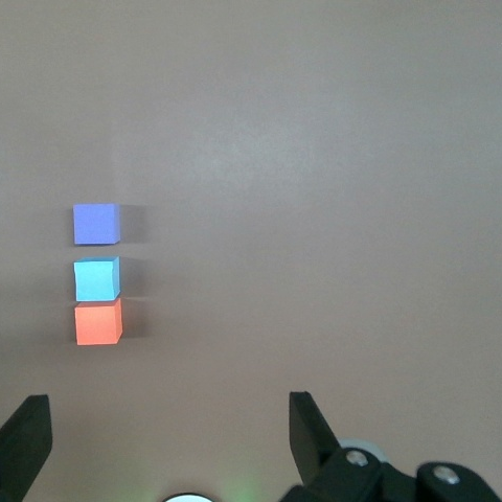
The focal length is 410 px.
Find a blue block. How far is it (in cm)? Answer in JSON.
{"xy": [97, 274], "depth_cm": 62.5}
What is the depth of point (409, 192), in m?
0.68
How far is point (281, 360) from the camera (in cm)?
70.8
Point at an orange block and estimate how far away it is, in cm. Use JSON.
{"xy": [97, 318], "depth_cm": 62.7}
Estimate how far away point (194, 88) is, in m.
0.65
